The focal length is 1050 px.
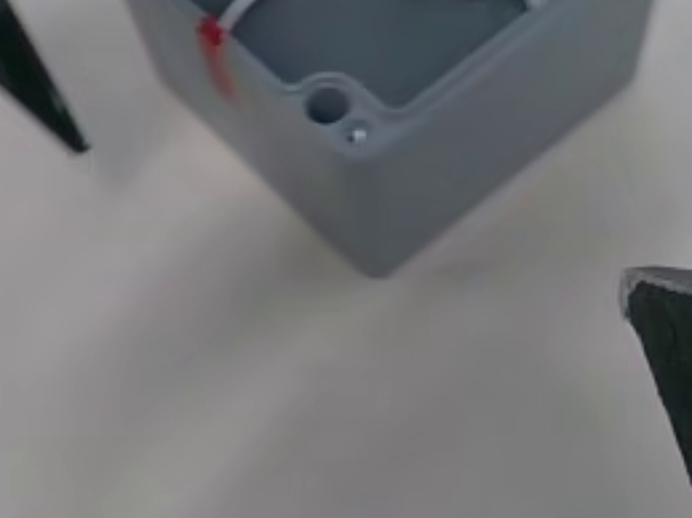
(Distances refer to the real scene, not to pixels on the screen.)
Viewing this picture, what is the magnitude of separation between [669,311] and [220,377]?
103 mm

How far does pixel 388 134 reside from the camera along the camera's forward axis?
166mm

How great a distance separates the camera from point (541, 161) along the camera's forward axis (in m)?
0.21

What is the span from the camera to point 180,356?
19.1cm

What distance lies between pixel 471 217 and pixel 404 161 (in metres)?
0.04

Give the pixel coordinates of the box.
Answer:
[388,81]

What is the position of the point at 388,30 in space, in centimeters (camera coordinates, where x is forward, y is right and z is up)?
(21.8, 0.8, 4.6)

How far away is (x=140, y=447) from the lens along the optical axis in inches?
7.17

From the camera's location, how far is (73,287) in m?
0.20

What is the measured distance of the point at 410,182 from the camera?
7.03 inches

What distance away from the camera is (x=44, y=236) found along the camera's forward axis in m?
0.21

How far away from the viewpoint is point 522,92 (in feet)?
0.61

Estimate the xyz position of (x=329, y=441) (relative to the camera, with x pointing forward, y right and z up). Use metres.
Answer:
(0.183, -0.003, -0.032)
